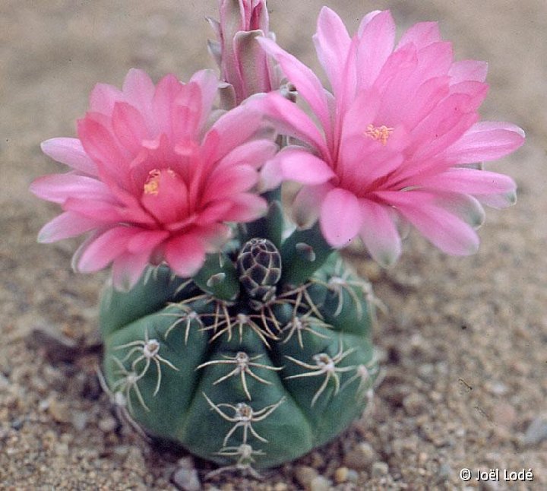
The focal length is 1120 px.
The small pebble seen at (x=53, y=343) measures 6 mm across.
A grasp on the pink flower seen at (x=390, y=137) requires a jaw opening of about 49 mm.
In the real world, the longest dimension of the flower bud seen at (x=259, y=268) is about 12 mm.
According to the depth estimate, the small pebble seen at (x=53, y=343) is 254 mm from the camera.
